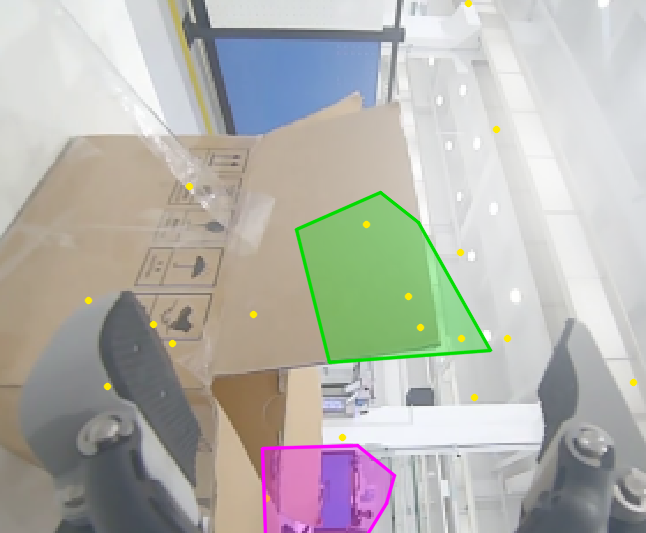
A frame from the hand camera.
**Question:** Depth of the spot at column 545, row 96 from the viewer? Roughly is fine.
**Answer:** Around 8.1 m.

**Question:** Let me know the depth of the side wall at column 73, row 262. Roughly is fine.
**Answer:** 0.3 m, roughly.

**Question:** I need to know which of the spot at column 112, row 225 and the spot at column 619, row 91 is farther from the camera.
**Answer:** The spot at column 619, row 91 is deeper.

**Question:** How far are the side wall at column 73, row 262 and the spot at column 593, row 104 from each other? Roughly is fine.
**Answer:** Best guess: 8.9 m.

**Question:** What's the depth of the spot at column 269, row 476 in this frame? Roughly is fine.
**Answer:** I'd say 0.5 m.

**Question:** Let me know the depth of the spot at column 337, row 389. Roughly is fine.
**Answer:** I'd estimate 6.5 m.

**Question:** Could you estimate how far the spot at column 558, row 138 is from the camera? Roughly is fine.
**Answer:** Estimated at 7.7 m.

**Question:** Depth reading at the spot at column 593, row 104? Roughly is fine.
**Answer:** 7.1 m, roughly.

